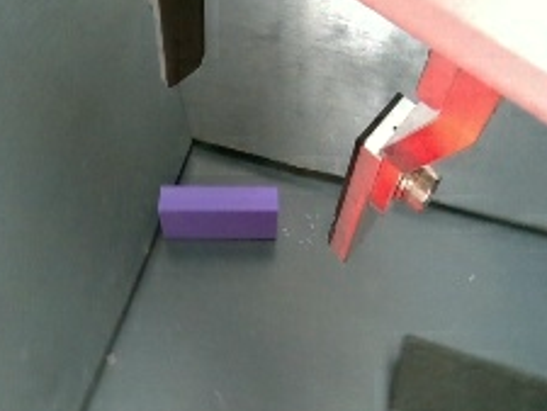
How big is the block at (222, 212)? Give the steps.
Real size ≈ 9.9 cm
Edges: (159, 212), (278, 212)
Size in the image = 278 - 159 = 119 px
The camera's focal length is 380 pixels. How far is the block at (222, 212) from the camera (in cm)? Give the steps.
Distance from the camera = focal length · real size / size in the image = 380 · 9.9 / 119 = 31.6 cm
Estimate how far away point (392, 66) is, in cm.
33.5
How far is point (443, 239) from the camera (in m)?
0.329
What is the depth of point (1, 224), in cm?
25.0
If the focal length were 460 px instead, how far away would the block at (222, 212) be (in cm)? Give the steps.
Distance from the camera = focal length · real size / size in the image = 460 · 9.9 / 119 = 38.3 cm
